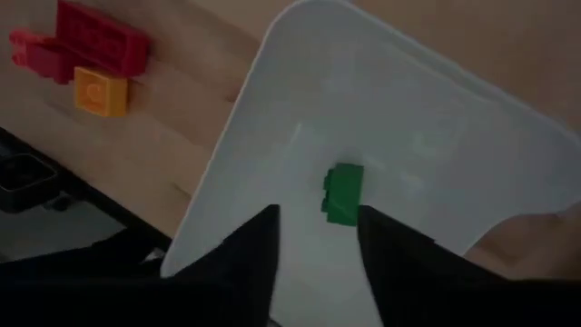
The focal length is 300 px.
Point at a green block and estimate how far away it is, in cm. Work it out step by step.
Location: (343, 178)
Endpoints: (338, 222), (345, 163)
Span in pixels = √((345 - 338)² + (222 - 163)²) = 59 px
Real span ≈ 4.0 cm
Distance = focal length × real span / span in pixels = 300 × 4.0 / 59 = 20.3 cm
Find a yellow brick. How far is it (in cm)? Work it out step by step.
Location: (100, 87)
Endpoints: (99, 114), (101, 71)
Span in pixels = √((101 - 99)² + (114 - 71)²) = 43 px
Real span ≈ 3.4 cm
Distance = focal length × real span / span in pixels = 300 × 3.4 / 43 = 23.7 cm
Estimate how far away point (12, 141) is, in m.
0.30
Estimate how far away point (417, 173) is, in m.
0.20
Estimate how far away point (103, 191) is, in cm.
29.2
